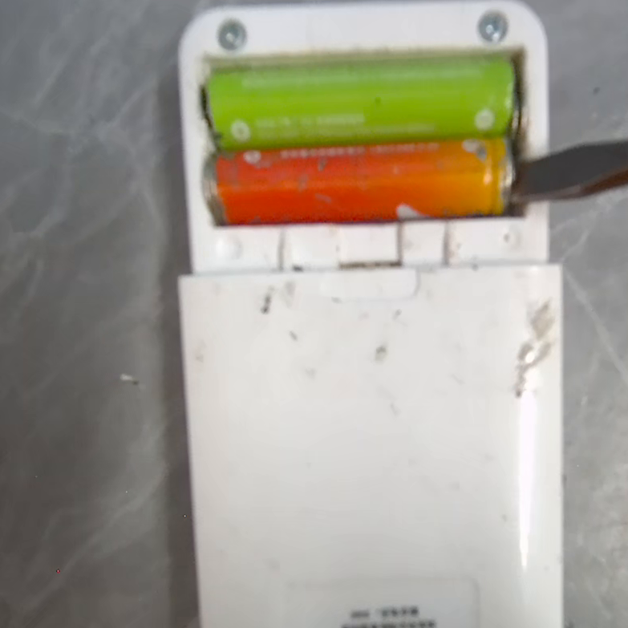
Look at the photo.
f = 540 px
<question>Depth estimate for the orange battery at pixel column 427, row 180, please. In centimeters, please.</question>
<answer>7.5 centimeters</answer>
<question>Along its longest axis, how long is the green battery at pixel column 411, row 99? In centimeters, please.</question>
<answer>4.3 centimeters</answer>
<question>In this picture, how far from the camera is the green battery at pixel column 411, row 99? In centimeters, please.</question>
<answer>7.5 centimeters</answer>
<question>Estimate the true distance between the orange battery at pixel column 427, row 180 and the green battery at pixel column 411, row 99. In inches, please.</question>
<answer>0.4 inches</answer>
